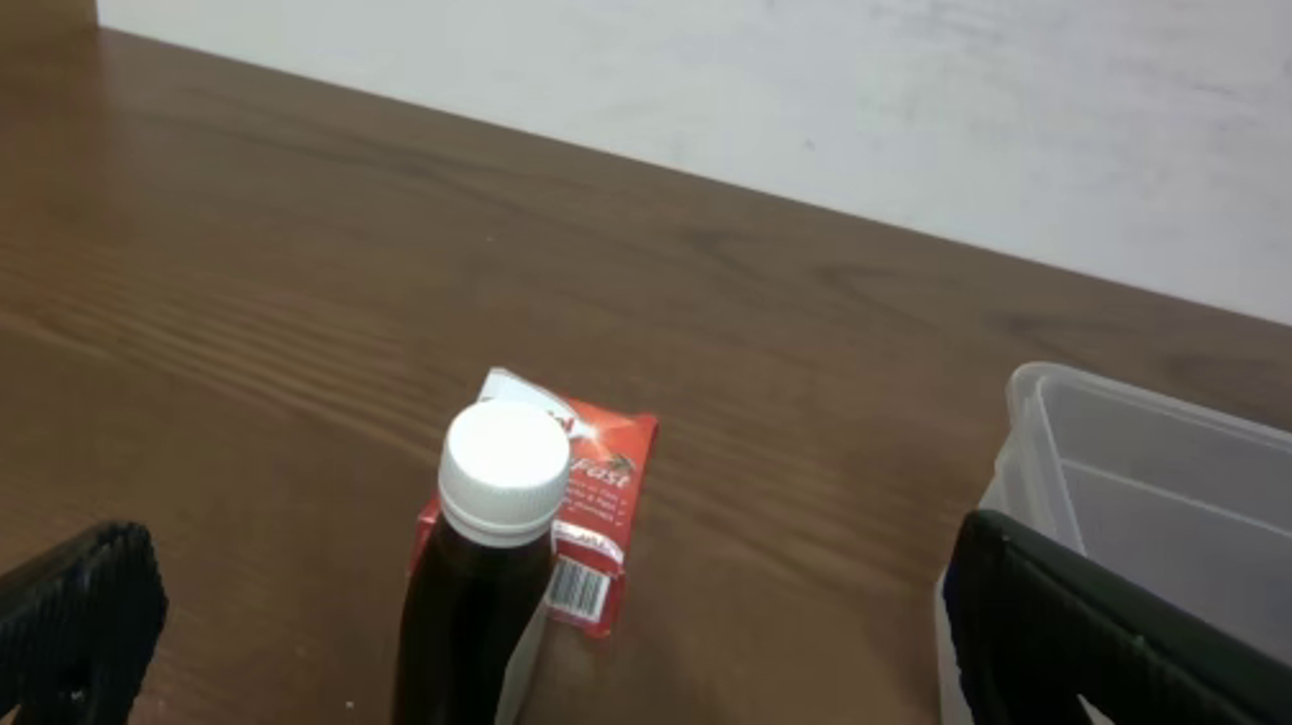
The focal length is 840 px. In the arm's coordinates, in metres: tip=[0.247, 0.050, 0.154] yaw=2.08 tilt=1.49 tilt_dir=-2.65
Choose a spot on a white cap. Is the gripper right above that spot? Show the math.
White cap: at (506, 464)
Where the gripper would land: below the picture
Gap right in the picture ≈ 0.004 m
Gap up in the picture ≈ 0.075 m
Picture right, in the arm's axes = (cos(yaw), sin(yaw)) = (cos(2.08), sin(2.08)) = (-0.487, 0.873)
Picture up, in the arm's axes = (-sin(yaw), cos(yaw)) = (-0.873, -0.487)
Move = gap right * picture right + gap up * picture up = 0.004 * (-0.487, 0.873) + 0.075 * (-0.873, -0.487) = (-0.067, -0.033) m
Goal = tip + move = (0.247, 0.050) + (-0.067, -0.033) = (0.180, 0.017) m
Distance to move = sqrt((-0.067)^2 + (-0.033)^2) = 0.075 m
Lined up (within 0.02 m)? 0.075 >= 0.02, so no
